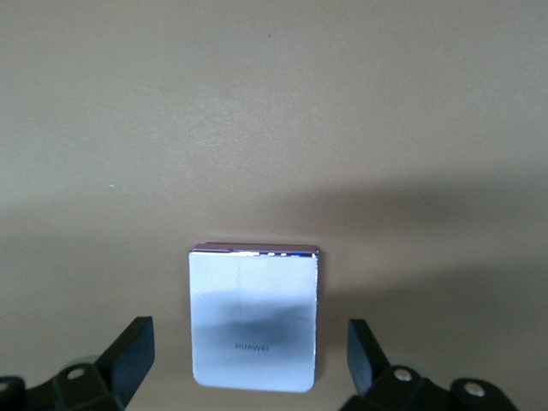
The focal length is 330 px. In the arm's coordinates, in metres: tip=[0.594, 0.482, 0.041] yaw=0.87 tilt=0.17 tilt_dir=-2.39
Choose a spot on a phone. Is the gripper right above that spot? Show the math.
Phone: at (253, 316)
Spot straight below the gripper: (263, 308)
Offset right in the image ≈ -0.005 m
Offset up in the image ≈ -0.005 m
Image right, in the arm's axes = (cos(yaw), sin(yaw)) = (cos(0.87), sin(0.87)) = (0.645, 0.764)
Image up, in the arm's axes = (-sin(yaw), cos(yaw)) = (-0.764, 0.645)
Move = offset right × image right + offset up × image up = -0.005 × (0.645, 0.764) + (-0.005) × (-0.764, 0.645) = (0.001, -0.007) m
Goal = tip + move = (0.594, 0.482) + (0.001, -0.007) = (0.595, 0.475) m
Distance to move = √(0.001² + (-0.007)²) = 0.007 m
Lined up (within 0.02 m)? 0.007 < 0.02, so yes
